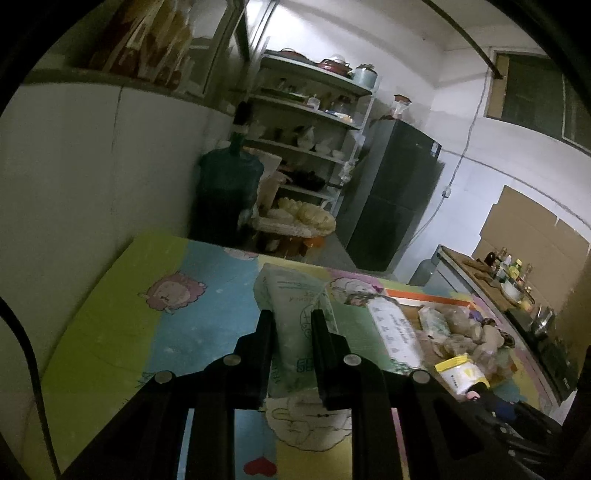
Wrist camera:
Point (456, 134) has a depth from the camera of 155 cm.
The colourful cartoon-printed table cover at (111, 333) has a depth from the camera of 18 cm.
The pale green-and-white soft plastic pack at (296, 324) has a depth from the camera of 11 cm.
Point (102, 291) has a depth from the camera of 22 cm.
